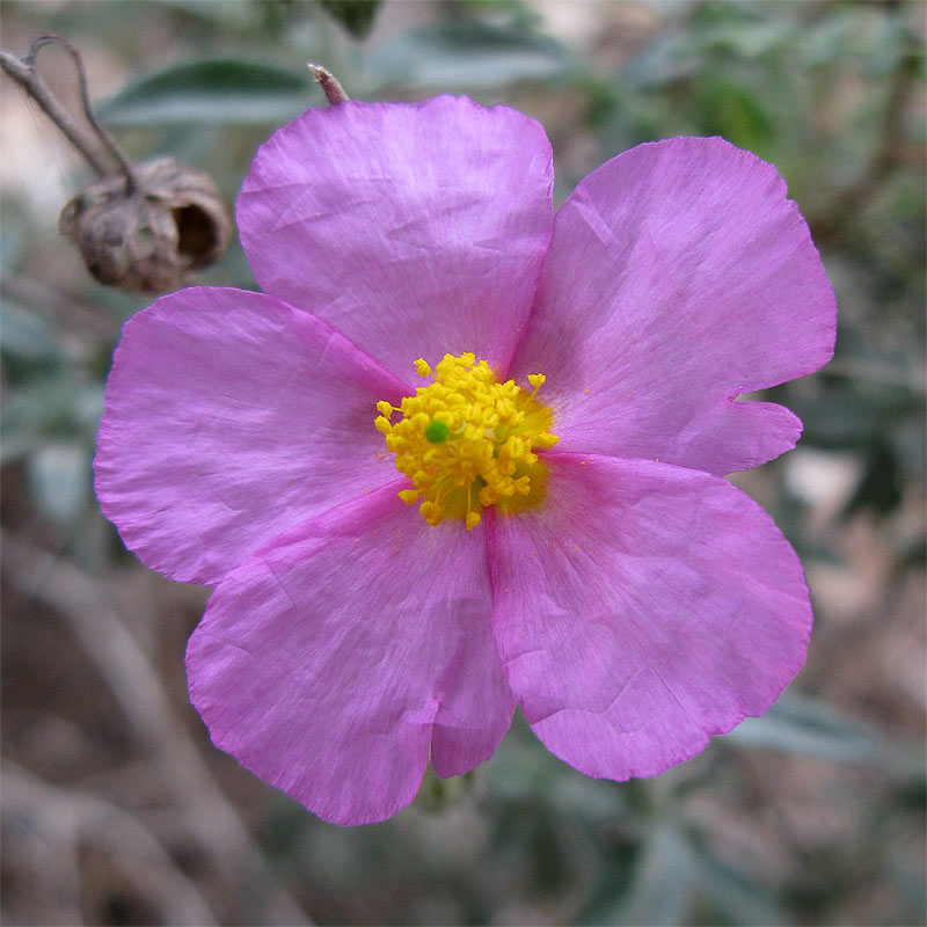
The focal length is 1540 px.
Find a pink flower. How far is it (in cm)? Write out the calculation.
Pixel: (524, 513)
Opposite edges: (194, 681), (785, 201)
Size in pixels = √((785 - 194)² + (681 - 201)²) = 761 px
Real size ≈ 2.8 cm
Distance from the camera = focal length · real size / size in pixels = 1540 · 2.8 / 761 = 5.7 cm
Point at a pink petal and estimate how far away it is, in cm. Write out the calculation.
Pixel: (353, 659)
Opposite edges: (240, 759), (483, 544)
Size in pixels = √((483 - 240)² + (759 - 544)²) = 324 px
Real size ≈ 1.2 cm
Distance from the camera = focal length · real size / size in pixels = 1540 · 1.2 / 324 = 5.7 cm
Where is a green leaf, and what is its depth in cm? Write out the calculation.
Pixel: (212, 94)
Opposite edges: (101, 106), (312, 87)
Size in pixels = √((312 - 101)² + (106 - 87)²) = 212 px
Real size ≈ 1.0 cm
Distance from the camera = focal length · real size / size in pixels = 1540 · 1.0 / 212 = 7.3 cm
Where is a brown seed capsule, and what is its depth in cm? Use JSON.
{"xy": [148, 225], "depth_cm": 6.2}
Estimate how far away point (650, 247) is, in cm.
5.6
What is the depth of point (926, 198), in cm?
8.4
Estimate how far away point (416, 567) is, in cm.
5.8
